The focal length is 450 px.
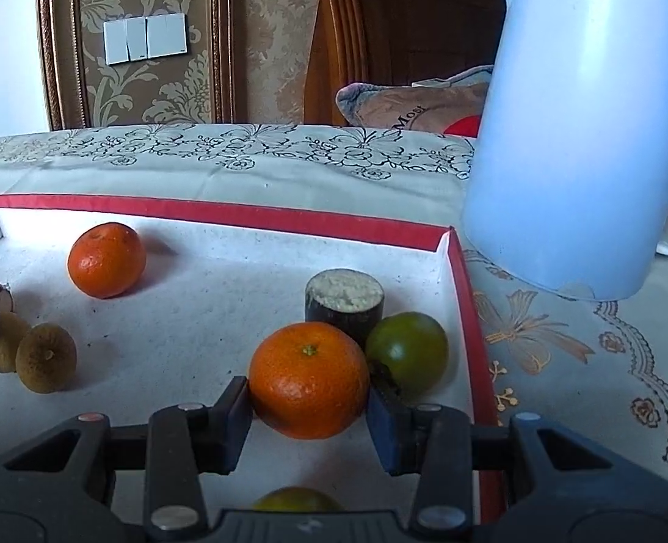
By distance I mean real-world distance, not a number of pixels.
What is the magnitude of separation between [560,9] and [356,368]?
8.88 inches

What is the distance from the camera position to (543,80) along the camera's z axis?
0.23 m

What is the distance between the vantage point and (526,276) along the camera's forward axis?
266 mm

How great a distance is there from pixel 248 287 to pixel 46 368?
0.377 ft

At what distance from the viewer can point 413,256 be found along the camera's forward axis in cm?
24.6

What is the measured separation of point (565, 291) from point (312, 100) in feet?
3.27

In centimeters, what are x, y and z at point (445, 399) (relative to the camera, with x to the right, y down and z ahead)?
(4.6, 5.2, 17.8)

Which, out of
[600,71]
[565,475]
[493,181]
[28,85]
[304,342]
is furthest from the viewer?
[28,85]

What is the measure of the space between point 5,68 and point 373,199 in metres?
0.80

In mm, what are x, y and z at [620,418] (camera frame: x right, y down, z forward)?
(133, 67, 172)

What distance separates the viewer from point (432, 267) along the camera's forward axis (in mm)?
245

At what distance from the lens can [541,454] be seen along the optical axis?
0.07 metres

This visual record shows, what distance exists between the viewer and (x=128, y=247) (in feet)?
0.73

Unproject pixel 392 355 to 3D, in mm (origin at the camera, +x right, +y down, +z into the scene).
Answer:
(22, 31, 169)

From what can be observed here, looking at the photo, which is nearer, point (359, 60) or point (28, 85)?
point (28, 85)

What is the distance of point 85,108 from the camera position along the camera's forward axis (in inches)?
30.12

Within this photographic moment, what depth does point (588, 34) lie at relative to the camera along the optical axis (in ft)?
0.65

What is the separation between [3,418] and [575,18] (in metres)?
0.35

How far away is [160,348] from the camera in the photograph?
198 mm

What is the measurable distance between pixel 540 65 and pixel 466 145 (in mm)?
269

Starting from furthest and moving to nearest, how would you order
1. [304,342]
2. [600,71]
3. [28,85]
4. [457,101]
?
1. [457,101]
2. [28,85]
3. [600,71]
4. [304,342]

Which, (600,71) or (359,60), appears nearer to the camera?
(600,71)
